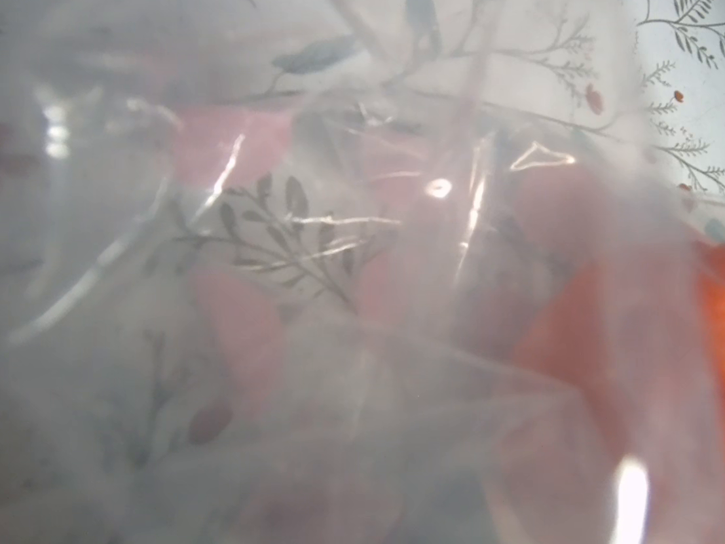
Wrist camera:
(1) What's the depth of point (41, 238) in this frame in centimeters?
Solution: 8.8 centimetres
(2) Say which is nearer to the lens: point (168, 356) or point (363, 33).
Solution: Point (168, 356)
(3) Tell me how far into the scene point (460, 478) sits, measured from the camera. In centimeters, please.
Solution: 10.1 centimetres
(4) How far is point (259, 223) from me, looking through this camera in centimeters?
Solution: 10.0 centimetres
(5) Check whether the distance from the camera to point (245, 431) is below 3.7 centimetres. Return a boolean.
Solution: False
